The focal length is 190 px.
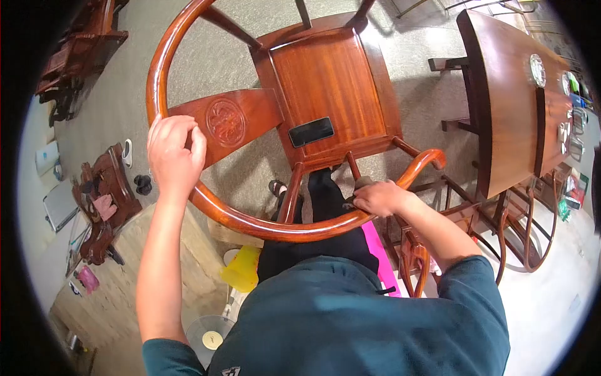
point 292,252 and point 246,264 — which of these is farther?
point 246,264

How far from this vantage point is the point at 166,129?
0.200m

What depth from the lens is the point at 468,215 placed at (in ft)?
3.229

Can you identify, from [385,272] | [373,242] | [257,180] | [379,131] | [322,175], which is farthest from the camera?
[257,180]

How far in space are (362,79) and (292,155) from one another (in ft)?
1.322

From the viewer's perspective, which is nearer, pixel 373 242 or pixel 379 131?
pixel 379 131

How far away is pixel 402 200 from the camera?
0.363 metres

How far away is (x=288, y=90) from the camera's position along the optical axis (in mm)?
648

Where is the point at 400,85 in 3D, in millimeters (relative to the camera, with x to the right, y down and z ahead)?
(556, -665, 1002)

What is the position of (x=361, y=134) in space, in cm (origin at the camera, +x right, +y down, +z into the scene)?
(18.9, -21.4, 70.9)

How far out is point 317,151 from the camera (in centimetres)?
74.8

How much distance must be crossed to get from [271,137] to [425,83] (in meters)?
1.115

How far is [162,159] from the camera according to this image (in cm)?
19.2

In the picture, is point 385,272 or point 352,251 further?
point 385,272

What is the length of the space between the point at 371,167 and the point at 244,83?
1007 mm

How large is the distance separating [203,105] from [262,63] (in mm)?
424

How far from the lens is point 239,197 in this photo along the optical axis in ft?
4.602

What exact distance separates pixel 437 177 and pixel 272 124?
1379mm

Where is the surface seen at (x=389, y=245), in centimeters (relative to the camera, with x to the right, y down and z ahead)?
(61.9, 44.2, 143.1)

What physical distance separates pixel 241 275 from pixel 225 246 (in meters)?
0.520

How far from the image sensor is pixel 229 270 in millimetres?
1272

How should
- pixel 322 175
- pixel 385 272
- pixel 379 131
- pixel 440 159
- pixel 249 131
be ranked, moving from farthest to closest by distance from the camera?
1. pixel 322 175
2. pixel 385 272
3. pixel 379 131
4. pixel 440 159
5. pixel 249 131

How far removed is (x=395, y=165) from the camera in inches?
50.45
